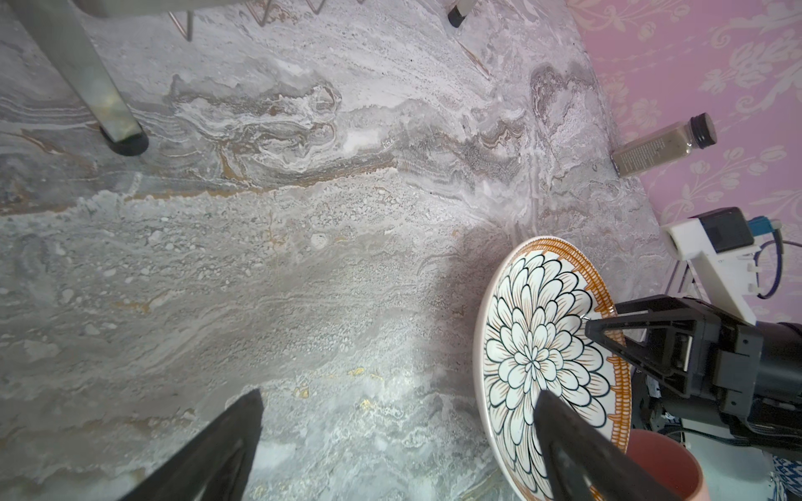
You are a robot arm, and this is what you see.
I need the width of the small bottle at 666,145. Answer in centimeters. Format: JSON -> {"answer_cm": 4.4}
